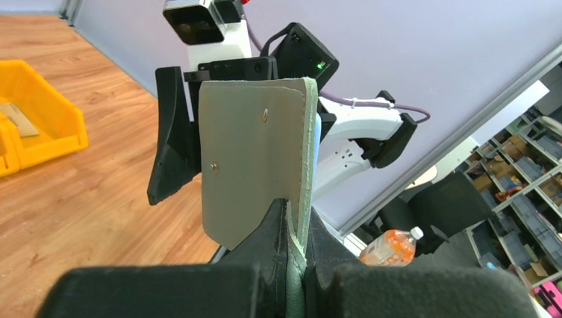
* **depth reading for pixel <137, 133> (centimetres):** 76.3
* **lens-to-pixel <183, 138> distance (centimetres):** 27.9
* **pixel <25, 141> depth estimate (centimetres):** 57.5
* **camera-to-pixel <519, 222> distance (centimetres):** 423.0
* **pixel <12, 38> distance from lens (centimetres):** 72.8
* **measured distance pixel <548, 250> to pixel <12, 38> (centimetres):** 495.2
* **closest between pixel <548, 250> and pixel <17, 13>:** pixel <17, 13>
